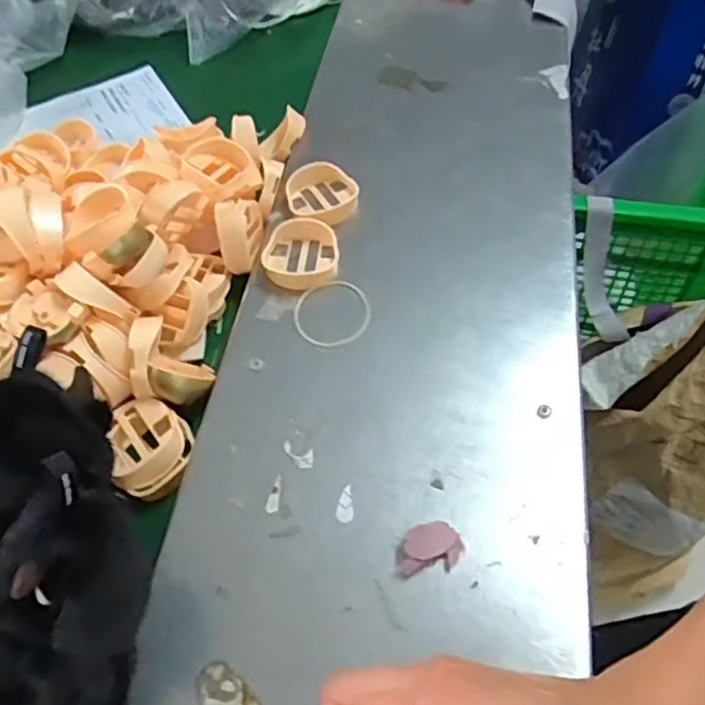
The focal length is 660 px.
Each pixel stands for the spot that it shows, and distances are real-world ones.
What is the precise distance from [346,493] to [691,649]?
0.189m

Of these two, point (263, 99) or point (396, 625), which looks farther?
point (263, 99)

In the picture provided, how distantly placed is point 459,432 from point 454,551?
0.075 m

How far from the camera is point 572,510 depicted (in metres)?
0.383

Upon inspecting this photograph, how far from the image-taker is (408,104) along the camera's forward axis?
60.2 cm

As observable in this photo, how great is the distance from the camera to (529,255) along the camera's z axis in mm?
501

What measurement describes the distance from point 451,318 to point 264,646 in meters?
0.245

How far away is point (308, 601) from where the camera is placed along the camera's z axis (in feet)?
1.194

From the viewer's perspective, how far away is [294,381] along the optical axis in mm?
439

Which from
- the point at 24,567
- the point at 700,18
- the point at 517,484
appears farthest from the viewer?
the point at 700,18

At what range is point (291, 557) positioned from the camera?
0.378 m

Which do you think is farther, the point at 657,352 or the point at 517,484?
the point at 657,352

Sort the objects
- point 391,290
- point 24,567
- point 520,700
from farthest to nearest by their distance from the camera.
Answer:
1. point 391,290
2. point 24,567
3. point 520,700

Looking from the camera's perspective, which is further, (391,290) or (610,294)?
(610,294)

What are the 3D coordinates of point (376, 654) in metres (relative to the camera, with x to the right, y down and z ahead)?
(0.013, 0.156, 0.347)

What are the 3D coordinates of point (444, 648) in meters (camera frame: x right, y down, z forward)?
(0.047, 0.153, 0.348)

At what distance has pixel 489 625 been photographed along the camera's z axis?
0.353 meters

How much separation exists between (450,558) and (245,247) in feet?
0.868

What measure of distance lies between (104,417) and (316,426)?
0.127 m

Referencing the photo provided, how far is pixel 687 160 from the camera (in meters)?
1.012

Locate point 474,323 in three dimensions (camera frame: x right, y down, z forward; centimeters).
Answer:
(8.6, -2.0, 46.8)

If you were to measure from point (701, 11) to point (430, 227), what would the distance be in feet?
2.010

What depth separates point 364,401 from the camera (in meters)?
0.430
